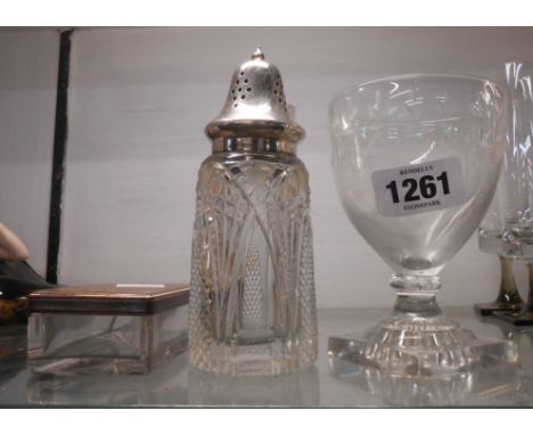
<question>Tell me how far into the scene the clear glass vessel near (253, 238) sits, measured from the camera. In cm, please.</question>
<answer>37.5 centimeters</answer>
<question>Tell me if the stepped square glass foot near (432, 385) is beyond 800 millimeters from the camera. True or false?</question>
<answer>false</answer>
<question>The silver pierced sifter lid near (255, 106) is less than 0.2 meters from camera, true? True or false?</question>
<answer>false</answer>
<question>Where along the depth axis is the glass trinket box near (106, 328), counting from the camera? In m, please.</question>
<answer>0.363 meters</answer>
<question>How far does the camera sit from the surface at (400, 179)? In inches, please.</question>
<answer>14.9 inches</answer>
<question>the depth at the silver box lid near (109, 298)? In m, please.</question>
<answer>0.357 meters</answer>
